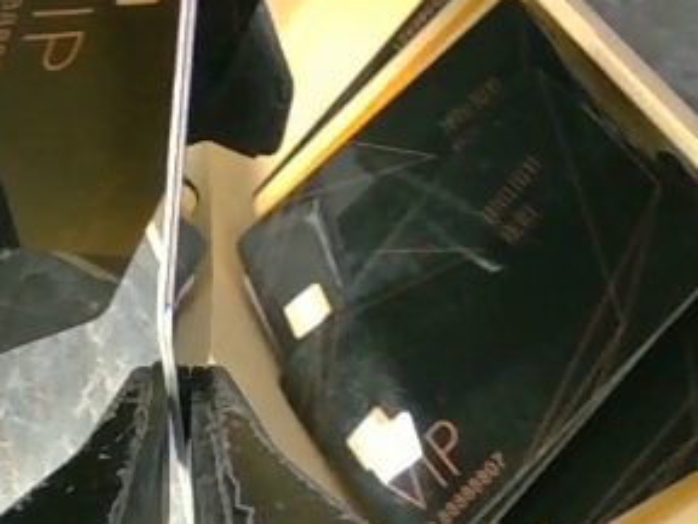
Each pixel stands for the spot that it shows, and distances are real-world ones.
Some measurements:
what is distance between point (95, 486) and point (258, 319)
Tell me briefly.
Roughly 15.1 centimeters in a straight line.
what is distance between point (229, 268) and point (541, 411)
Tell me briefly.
Roughly 8.8 centimeters in a straight line.
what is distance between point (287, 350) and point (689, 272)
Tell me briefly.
Roughly 8.7 centimeters in a straight line.
